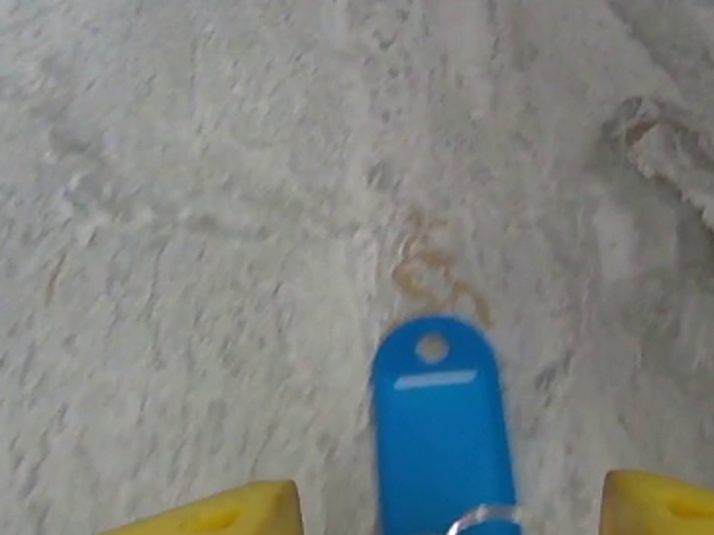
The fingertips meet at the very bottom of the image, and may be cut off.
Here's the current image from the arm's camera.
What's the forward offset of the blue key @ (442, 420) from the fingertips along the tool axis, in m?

0.033

